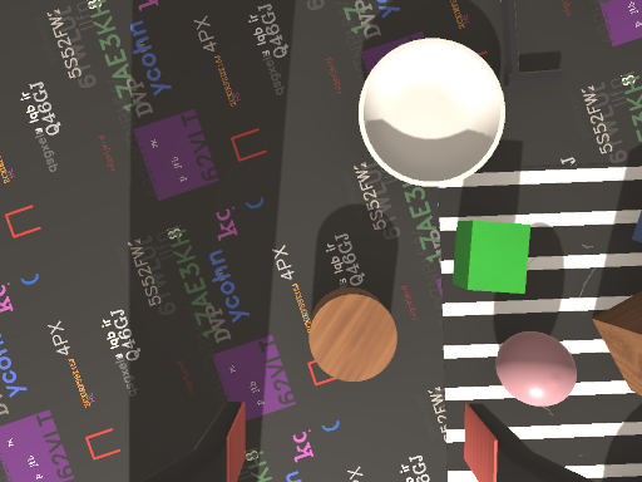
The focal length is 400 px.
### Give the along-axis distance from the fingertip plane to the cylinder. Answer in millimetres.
99

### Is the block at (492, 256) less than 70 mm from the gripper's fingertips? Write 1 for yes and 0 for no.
0

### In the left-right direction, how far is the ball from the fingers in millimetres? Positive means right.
108

